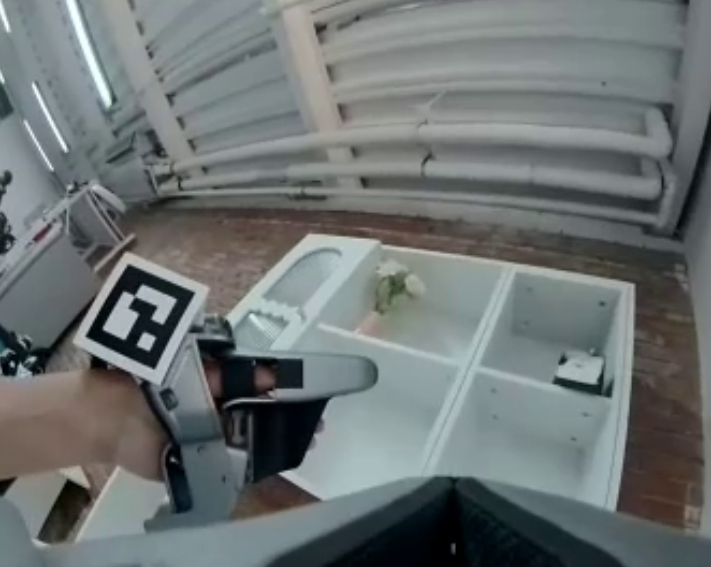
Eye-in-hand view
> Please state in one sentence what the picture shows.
The picture shows a hand operating a gripper device with a black-and-white square marker above a white compartmented unit in a room with a brick-coloured floor.
> Of the spot at 353,185 and the spot at 598,52, which has the smaller depth?
The spot at 598,52
> Work out how far the spot at 213,237 is from the camera's viewpoint.
Roughly 2.53 meters
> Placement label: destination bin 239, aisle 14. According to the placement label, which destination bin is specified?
The specified destination bin is 239.
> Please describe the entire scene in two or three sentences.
A white unit divided into open compartments stands on a reddish-brown floor, with pale flowers in one compartment and a small white object in another. A person's arm extends from the left, with the hand in a gripper device that carries a black-and-white marker. White pipes run along the pale wall in the background.
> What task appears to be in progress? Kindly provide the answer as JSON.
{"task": "using a hand-held gripper to handle or arrange items in a white compartmented unit", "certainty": "tentative"}
> How do the point at 583,374 and the spot at 342,215 compare, which is closer to the camera?
The point at 583,374
